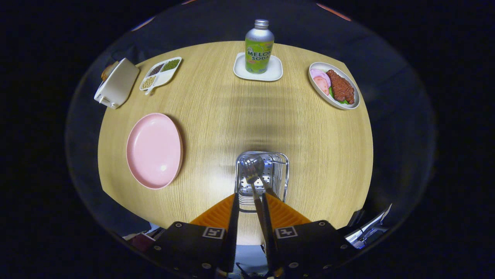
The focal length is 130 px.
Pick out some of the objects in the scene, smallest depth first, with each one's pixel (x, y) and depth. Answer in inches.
- pink plate: [154, 147], 9.9 in
- brown fried meat: [342, 90], 10.0 in
- pink tomato slice: [321, 82], 10.6 in
- white oval plate: [325, 67], 11.1 in
- white oval plate: [274, 71], 11.3 in

